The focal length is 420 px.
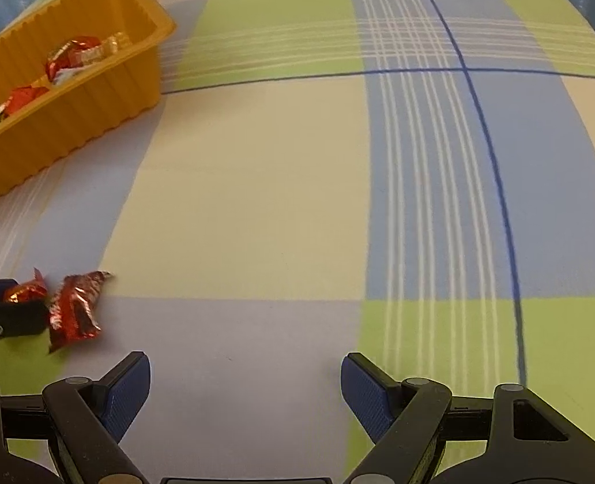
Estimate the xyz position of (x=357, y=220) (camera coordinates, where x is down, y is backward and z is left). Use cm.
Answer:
(-1.1, -22.0, -3.1)

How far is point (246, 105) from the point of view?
28.7 cm

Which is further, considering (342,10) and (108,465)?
(342,10)

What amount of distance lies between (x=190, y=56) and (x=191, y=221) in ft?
0.60

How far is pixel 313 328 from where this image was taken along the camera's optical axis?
0.627ft

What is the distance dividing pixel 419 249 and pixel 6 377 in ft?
0.77

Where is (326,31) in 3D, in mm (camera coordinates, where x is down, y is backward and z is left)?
(-174, -328, -27)

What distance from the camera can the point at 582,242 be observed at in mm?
191

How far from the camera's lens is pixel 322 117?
0.878 feet

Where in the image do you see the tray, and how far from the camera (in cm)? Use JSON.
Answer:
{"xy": [63, 135], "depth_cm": 27.1}

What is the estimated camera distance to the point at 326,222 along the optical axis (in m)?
0.22

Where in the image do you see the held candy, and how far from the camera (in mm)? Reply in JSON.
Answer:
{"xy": [25, 291], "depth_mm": 206}

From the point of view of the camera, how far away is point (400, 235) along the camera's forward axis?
0.21 metres

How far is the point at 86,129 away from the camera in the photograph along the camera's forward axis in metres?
0.28

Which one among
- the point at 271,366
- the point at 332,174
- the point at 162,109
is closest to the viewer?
the point at 271,366

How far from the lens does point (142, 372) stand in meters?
0.12

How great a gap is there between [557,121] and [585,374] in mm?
164

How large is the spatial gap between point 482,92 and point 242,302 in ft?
0.68

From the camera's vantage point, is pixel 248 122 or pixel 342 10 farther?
pixel 342 10
